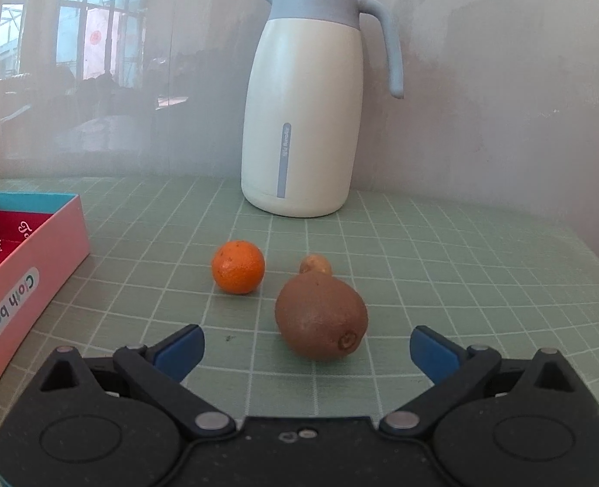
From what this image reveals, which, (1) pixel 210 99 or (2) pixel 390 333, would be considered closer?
(2) pixel 390 333

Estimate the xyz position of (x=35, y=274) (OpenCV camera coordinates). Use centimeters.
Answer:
(-18.4, 2.0, 16.8)

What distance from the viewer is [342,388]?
0.17m

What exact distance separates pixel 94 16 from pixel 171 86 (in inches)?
7.56

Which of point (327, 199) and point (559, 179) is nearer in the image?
point (327, 199)

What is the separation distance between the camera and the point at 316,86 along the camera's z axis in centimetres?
27.6

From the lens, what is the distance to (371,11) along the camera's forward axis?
257mm

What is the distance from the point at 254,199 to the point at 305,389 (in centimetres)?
22.6

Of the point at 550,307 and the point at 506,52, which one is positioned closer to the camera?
the point at 550,307

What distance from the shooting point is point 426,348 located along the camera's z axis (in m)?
0.11

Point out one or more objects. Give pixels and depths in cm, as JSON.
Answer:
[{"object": "kiwi", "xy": [321, 317], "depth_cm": 16.4}]

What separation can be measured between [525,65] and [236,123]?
442 mm

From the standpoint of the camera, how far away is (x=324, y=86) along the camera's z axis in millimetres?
277

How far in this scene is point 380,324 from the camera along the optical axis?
21.5cm

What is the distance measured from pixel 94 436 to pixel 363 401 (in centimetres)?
14.6

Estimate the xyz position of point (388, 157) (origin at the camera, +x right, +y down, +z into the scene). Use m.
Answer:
(0.123, -0.120, 0.427)

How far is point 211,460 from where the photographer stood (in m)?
0.04

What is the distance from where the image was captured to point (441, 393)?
0.06 meters
